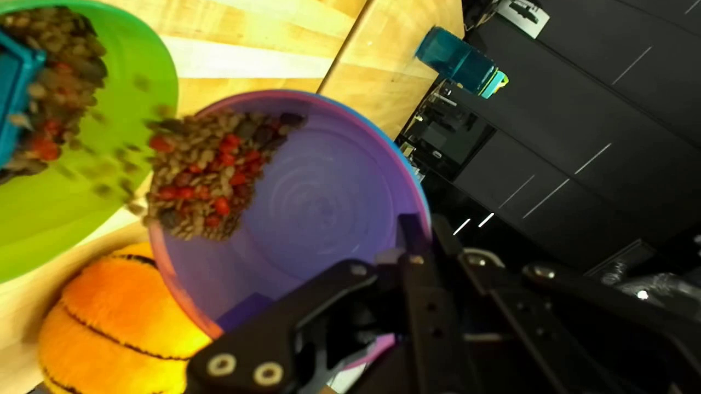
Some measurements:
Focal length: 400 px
### Can you tell if pixel column 518, row 97 is closer to the camera than the green bowl at column 55, row 219?
no

### Depth estimate for the small purple-blue bowl at column 323, row 192, please. I need it in millimeters.
195

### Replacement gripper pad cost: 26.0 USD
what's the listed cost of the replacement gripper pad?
The replacement gripper pad costs 26.0 USD.

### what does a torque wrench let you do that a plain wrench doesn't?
It lets you tighten a fastener to a specific torque.

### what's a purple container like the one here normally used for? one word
Holding

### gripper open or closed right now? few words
Closed on the container's rim

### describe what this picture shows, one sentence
A black gripper holds a purple bowl next to a green bowl on a wooden surface, with a mix of brown, red and dark bits in both and some falling between them, and an orange plush-looking item nearby.

